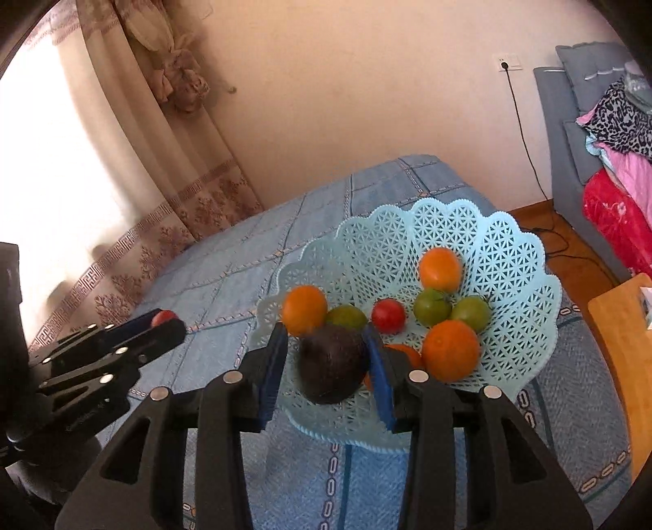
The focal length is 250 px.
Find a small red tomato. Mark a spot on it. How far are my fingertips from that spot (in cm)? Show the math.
Where the fingertips would meet: pixel (325, 336), depth ≈ 12.9 cm
Small red tomato: pixel (389, 315), depth ≈ 18.0 cm
Forward = object depth - fingertip depth = 18.0 - 12.9 = 5.1 cm
Right of the fingertips ≈ 4.8 cm
Down from the fingertips ≈ -0.1 cm
Straight-line distance = sqrt(forward^2 + right^2 + down^2) = sqrt(5.1^2 + 4.8^2 + (-0.1)^2) = 7.0 cm
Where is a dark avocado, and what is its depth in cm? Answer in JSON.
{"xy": [330, 366], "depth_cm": 10.3}
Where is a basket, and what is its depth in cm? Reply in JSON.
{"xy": [509, 261], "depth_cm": 14.9}
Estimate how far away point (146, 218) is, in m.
0.71
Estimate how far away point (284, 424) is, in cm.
17.1
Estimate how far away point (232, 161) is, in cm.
116.8
